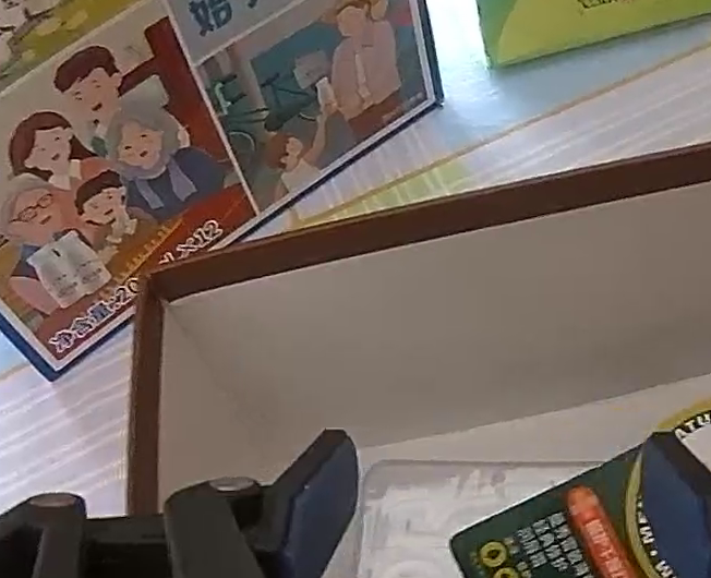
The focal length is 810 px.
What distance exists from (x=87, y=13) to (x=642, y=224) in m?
0.188

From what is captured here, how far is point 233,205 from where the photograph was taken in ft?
1.130

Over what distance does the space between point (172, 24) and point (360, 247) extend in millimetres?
129

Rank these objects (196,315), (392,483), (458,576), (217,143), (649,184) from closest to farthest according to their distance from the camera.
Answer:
1. (649,184)
2. (196,315)
3. (458,576)
4. (392,483)
5. (217,143)

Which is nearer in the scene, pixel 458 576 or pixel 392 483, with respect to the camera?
pixel 458 576

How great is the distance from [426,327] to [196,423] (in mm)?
69

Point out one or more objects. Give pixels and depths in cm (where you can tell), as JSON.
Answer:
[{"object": "brown-rimmed white box", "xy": [520, 306], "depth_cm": 22.3}, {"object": "clear plastic case", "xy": [407, 539]}]

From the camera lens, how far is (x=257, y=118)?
1.057ft

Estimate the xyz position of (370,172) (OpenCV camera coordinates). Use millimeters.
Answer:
(6, -53, 368)

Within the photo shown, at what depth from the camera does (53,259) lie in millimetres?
302

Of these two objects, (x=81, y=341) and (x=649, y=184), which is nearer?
(x=649, y=184)

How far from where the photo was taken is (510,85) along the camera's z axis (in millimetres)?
380

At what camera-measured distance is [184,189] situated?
322 mm

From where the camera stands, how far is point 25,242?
0.290 meters

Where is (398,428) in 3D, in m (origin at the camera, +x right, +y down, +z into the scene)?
(0.014, 0.047, 0.274)

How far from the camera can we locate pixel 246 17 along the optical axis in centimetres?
28.9

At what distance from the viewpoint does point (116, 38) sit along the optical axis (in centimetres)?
26.3

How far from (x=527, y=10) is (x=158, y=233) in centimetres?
19.6
